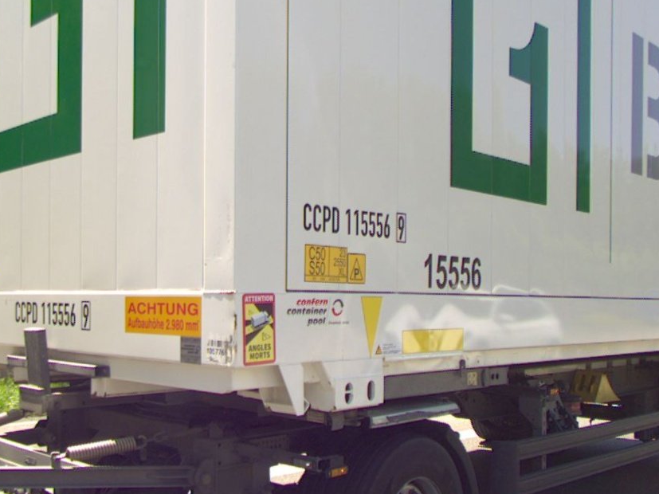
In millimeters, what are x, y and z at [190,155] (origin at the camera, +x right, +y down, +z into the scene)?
(-601, -384, 3411)

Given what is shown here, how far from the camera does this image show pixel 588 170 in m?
5.00

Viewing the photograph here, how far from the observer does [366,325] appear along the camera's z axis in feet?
11.0

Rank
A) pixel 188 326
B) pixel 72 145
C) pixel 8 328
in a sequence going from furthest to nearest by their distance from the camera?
pixel 8 328 > pixel 72 145 > pixel 188 326

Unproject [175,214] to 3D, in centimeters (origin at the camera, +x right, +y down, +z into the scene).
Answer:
(-68, -14, 346)

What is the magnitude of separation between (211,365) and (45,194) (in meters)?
1.59

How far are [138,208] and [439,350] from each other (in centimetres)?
153

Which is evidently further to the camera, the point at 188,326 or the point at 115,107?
the point at 115,107

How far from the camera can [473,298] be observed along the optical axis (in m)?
4.02

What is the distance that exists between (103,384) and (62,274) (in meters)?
0.73

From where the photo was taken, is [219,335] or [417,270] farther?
[417,270]

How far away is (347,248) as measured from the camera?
327cm

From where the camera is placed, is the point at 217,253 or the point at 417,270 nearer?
the point at 217,253

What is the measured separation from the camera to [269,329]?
3.05 meters

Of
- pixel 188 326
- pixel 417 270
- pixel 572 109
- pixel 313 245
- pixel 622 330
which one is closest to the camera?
pixel 313 245

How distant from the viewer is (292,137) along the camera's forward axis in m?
3.06

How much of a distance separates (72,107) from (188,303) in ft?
4.52

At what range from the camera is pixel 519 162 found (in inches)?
172

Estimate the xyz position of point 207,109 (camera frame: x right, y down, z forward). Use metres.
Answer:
(-0.51, -0.56, 3.33)

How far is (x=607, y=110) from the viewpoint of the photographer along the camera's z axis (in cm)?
530

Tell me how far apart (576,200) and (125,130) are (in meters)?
2.65

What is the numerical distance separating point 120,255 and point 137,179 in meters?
0.37

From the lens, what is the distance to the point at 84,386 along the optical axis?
3.70m
